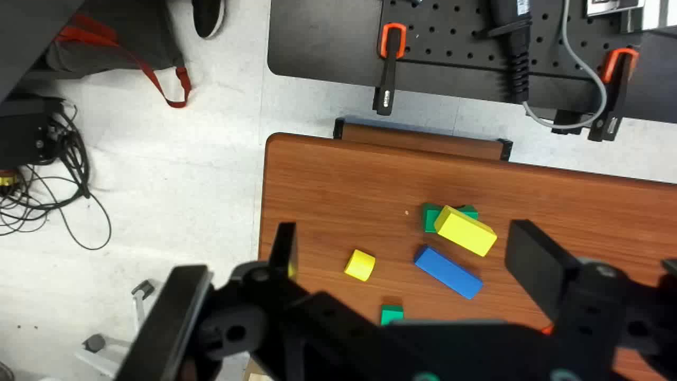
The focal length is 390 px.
**Question:** So how far away from us is the spot at pixel (423, 357) in this picture?
**Answer:** around 7.5 cm

**Question:** I'd like the distance from the camera to the spot at pixel (78, 29).
**Answer:** around 101.1 cm

**Question:** What's the distance to the spot at pixel (471, 323) from the camera position?
**Answer:** around 9.7 cm

**Question:** how far is it the spot at pixel (148, 277) to the spot at pixel (470, 27)
**Answer:** around 158.2 cm

**Question:** Which is the more distant of the spot at pixel (148, 277) and the spot at pixel (185, 65)?
**Answer:** the spot at pixel (148, 277)

**Question:** Tell me the distance between the camera and the spot at pixel (369, 236).
**Answer:** around 53.8 cm

